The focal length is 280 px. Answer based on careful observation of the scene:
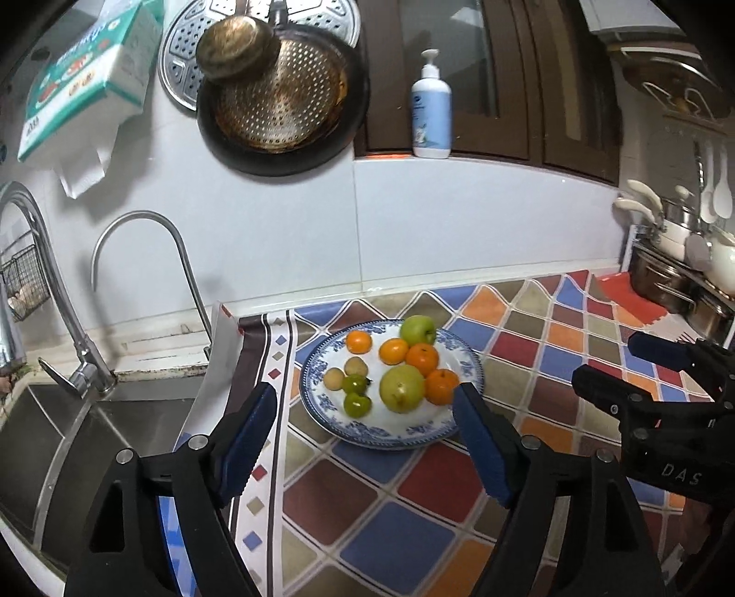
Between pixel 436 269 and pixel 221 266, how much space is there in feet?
1.129

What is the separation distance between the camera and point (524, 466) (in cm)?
6.3

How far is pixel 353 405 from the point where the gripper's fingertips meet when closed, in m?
0.159

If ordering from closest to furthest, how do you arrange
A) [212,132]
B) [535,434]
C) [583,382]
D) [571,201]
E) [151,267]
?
[583,382]
[535,434]
[212,132]
[151,267]
[571,201]

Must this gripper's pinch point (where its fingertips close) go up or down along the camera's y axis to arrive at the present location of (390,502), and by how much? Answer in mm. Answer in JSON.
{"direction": "down", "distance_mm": 128}

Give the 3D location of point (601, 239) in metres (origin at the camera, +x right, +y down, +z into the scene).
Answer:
(0.583, -0.177, 0.493)

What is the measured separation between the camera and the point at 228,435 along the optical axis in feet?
0.244

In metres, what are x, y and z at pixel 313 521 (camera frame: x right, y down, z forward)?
(-0.042, 0.175, 0.186)

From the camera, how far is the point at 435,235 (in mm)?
426

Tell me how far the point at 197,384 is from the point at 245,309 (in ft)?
0.464

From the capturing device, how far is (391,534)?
17.3 cm

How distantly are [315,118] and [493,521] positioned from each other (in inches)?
17.75

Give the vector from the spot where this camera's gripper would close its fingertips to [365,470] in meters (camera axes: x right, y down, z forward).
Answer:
(0.002, 0.112, 0.101)

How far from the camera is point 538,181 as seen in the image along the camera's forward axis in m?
0.402

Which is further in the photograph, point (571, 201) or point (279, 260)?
point (571, 201)

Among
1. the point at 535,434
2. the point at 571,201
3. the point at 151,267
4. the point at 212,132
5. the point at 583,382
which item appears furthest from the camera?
the point at 571,201

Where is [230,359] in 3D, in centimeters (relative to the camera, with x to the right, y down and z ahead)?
(-18.5, 6.6, 35.5)

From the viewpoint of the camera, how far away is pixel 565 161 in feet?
1.480

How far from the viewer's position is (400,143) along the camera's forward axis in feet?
1.324

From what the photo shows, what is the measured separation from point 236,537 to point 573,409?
0.377 meters

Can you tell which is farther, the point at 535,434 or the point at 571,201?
the point at 571,201

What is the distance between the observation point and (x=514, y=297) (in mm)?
459

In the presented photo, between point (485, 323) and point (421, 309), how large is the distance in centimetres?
10.8

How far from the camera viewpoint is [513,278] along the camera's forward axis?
472 mm

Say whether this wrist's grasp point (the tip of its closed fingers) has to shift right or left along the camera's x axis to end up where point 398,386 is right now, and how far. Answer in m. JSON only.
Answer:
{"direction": "right", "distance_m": 0.033}

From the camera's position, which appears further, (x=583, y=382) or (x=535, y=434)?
(x=535, y=434)

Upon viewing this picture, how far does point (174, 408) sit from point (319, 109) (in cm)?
43.9
